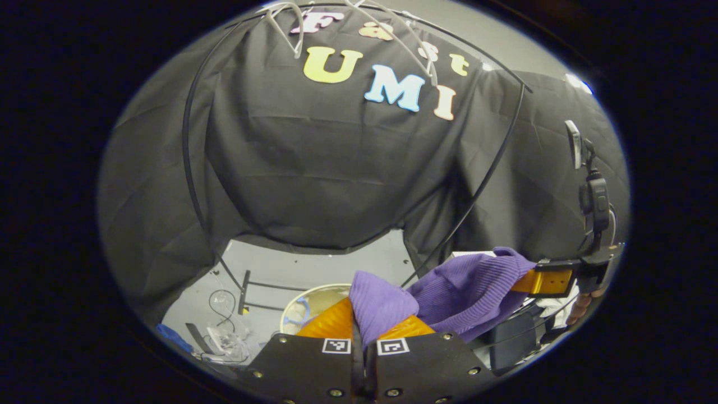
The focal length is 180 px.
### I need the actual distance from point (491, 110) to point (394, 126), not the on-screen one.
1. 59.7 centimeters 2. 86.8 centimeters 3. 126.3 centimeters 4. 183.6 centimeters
2.

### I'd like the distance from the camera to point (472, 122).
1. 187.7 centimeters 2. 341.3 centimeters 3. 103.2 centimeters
3.

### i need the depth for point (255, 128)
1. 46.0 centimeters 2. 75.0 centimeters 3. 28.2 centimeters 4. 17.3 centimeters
2.

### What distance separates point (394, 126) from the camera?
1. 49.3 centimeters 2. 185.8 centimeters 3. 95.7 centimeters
3.

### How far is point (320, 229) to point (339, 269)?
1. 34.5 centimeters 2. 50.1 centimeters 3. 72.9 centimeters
1.

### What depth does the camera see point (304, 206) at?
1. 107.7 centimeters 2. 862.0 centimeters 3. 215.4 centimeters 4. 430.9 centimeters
1.

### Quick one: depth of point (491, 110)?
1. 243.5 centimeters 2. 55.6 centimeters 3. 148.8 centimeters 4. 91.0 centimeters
4.

